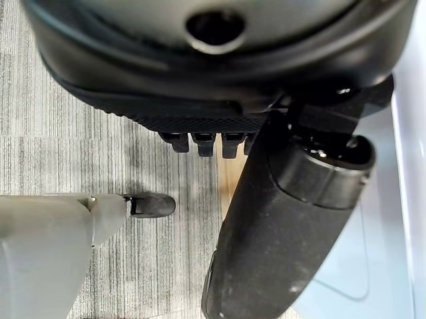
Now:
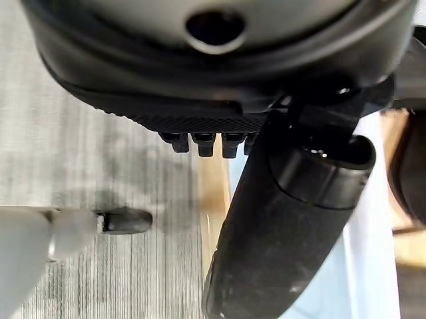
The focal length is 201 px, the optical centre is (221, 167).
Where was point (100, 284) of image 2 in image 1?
[128, 264]
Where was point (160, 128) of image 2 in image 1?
on the gripper
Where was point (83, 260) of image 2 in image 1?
[113, 242]
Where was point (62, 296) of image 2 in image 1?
[95, 275]
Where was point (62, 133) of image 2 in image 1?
[87, 119]
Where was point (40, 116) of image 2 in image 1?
[65, 102]
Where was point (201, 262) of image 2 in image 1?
hidden
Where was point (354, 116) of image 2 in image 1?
on the gripper
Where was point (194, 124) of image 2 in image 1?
on the gripper
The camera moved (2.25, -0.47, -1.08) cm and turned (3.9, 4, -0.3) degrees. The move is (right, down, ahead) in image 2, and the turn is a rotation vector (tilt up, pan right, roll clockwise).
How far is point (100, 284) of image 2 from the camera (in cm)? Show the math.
In image 1: (128, 264)
Lens distortion: small
Without the rotation = (128, 264) rotated by (-3.9, -4, 0.3) degrees = (106, 285)
Parallax in x = 106 − 100 = 6 px, too small to triangulate
Depth by eye ≈ 52.1 cm
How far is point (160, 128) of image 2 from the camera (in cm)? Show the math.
In image 1: it moves with the camera, so can't triangulate
Depth by eye ≈ 10.0 cm
